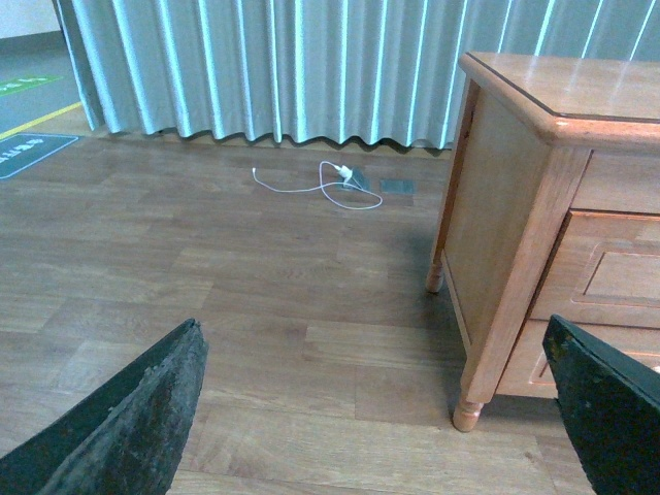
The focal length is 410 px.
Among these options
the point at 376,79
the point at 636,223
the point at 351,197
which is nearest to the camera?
the point at 636,223

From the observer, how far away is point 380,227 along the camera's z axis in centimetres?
126.0

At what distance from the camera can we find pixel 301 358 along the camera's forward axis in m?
0.81

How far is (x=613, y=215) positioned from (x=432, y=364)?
0.47m

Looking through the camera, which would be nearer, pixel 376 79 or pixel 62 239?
pixel 62 239

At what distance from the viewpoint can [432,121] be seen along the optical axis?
1776 millimetres

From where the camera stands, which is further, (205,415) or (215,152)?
(215,152)

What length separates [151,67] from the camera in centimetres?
167.0

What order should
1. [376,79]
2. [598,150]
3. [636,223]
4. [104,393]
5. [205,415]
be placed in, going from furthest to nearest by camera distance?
[376,79]
[205,415]
[636,223]
[598,150]
[104,393]

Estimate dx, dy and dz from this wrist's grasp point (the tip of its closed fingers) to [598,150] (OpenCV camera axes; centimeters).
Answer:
(24.5, -11.9, 28.4)

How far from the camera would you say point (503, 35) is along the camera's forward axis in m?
1.50

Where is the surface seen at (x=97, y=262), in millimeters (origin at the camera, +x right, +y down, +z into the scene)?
(-600, 23, 1055)

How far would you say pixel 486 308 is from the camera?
54.5 cm

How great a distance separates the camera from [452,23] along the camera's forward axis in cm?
152.6

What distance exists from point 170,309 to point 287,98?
3.639 feet

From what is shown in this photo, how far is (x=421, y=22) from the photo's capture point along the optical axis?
1515 millimetres

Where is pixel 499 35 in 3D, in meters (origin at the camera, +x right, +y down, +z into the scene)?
(0.619, -0.794, 1.486)

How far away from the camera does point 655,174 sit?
0.40 m

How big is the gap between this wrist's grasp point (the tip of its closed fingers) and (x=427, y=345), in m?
0.79

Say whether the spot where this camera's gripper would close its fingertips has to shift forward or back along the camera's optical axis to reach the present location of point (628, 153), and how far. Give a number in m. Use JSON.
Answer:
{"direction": "forward", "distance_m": 0.280}

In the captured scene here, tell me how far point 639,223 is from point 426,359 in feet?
1.56

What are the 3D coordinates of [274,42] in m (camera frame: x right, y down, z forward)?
(-0.209, -0.801, 1.555)

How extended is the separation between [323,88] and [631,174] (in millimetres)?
1456

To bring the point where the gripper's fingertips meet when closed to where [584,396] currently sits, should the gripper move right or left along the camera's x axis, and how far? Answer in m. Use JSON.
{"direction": "right", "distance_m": 0.044}

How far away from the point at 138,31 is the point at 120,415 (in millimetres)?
1898

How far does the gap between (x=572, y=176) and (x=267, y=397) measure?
584mm

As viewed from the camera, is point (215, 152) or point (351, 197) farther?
point (215, 152)
